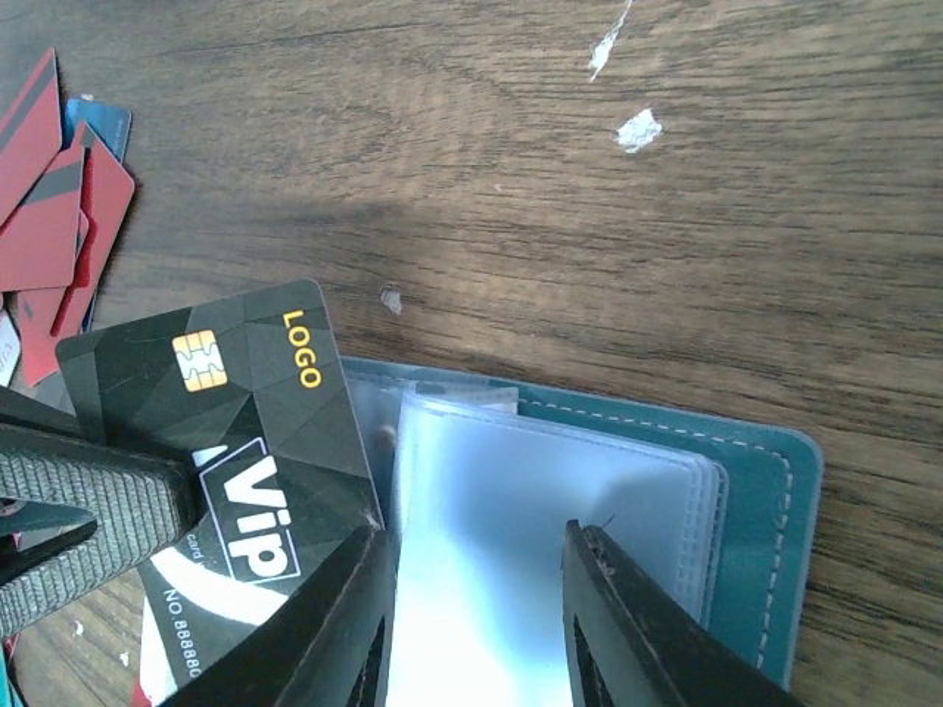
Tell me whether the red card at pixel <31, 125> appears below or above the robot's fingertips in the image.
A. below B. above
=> B
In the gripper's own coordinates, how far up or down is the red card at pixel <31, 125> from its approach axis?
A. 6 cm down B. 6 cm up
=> B
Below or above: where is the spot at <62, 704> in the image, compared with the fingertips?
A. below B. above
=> A
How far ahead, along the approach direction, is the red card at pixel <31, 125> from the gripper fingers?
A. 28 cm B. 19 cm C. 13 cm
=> B
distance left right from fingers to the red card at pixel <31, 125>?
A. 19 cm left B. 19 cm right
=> A
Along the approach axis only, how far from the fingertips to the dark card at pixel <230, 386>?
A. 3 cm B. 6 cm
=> A
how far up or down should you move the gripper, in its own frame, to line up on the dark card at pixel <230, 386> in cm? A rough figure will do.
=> 2 cm up.
